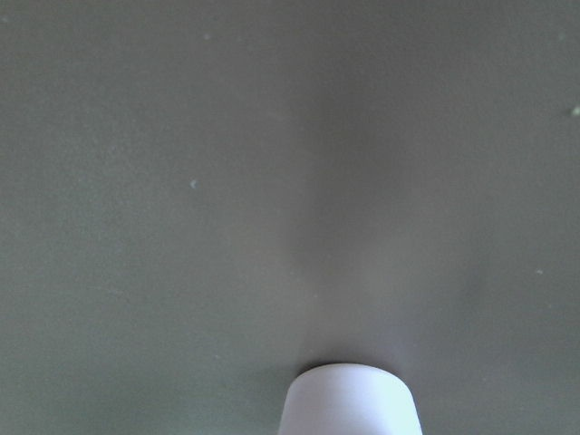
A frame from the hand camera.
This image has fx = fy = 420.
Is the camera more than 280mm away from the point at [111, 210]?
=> nope
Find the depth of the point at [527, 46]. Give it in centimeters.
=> approx. 9.2cm
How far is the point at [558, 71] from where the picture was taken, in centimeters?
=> approx. 9.5cm
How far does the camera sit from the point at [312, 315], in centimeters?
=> approx. 16.6cm
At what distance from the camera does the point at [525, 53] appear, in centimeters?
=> approx. 9.3cm
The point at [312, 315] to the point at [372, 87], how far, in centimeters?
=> approx. 9.6cm
